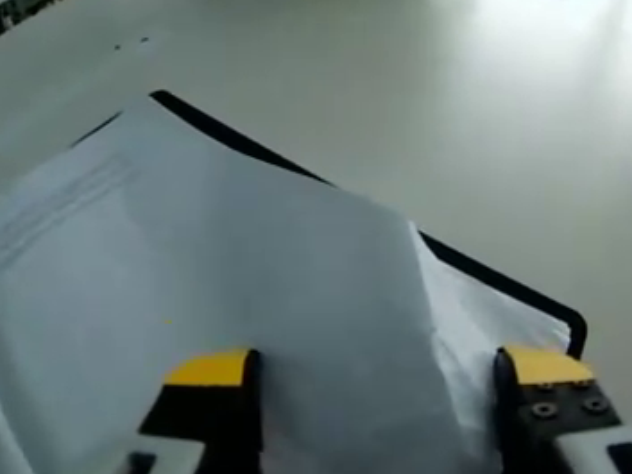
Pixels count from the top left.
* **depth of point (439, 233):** 17.2 cm.
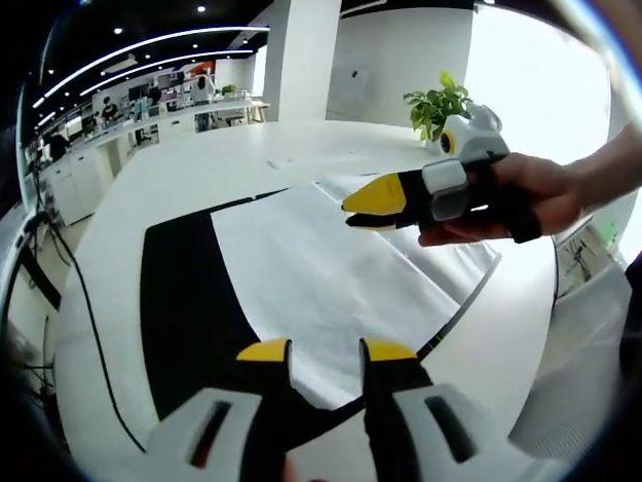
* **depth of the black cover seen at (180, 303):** 17.5 cm.
